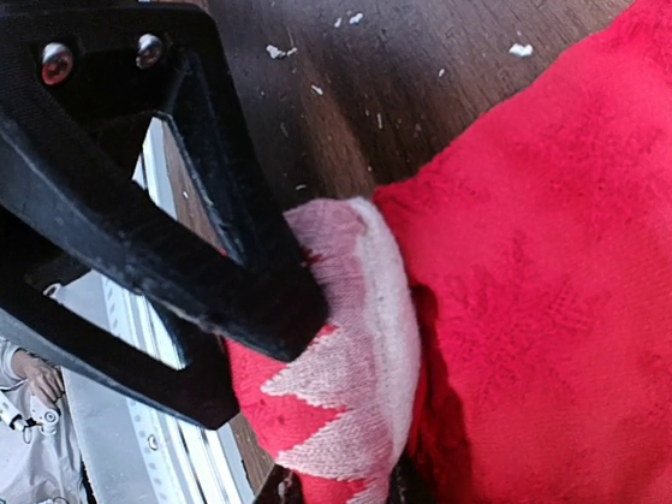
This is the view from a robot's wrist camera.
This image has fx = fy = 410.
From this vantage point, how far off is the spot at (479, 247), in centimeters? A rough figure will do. 7
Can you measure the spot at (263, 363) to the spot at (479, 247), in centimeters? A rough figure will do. 5
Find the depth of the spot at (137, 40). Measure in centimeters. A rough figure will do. 7
